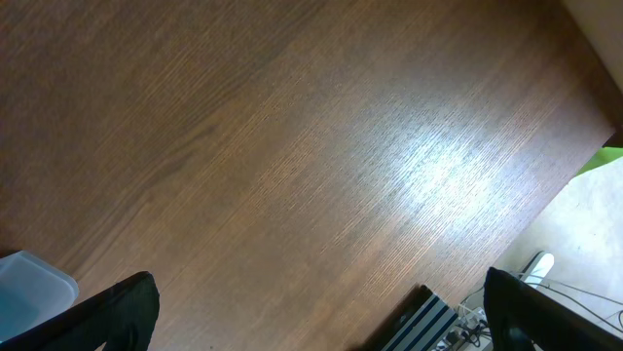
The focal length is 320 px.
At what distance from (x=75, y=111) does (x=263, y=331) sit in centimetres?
31.3

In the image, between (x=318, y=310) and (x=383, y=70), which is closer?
(x=383, y=70)

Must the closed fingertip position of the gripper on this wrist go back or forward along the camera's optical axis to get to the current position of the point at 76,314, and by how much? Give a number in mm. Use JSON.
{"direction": "back", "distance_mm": 30}

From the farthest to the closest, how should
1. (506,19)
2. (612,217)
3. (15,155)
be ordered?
(612,217) → (506,19) → (15,155)

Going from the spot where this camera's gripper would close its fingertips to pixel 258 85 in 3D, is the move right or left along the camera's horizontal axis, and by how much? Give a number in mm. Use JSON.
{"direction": "left", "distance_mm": 52}

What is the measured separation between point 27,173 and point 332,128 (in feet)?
1.004

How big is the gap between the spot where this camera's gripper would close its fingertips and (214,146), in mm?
263

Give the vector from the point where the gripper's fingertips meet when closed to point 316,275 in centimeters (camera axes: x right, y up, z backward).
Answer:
(1.0, -8.7, -28.5)

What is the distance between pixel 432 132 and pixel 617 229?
1.603 metres

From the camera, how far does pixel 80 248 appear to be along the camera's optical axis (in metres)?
0.324

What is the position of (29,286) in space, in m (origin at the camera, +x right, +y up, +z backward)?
(-0.283, -0.113, -0.317)

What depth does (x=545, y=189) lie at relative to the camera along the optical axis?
415 millimetres

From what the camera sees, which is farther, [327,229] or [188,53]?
[327,229]

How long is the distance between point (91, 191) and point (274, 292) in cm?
22.3

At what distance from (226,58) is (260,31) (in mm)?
44

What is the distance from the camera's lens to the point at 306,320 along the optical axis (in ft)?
1.273

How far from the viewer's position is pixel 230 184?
1.117 ft

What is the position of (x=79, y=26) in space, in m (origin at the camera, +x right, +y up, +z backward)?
(-0.212, 0.136, -0.289)

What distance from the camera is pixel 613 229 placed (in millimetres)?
1375

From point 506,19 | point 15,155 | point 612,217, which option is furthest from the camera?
point 612,217

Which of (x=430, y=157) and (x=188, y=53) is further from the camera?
(x=430, y=157)

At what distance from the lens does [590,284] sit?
1402 millimetres

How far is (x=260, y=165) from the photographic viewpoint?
13.49 inches

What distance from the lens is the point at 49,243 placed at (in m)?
0.318

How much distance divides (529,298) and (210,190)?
309 mm

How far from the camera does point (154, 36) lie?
301 mm

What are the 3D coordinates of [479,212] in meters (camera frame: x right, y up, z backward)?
(0.219, -0.049, -0.404)
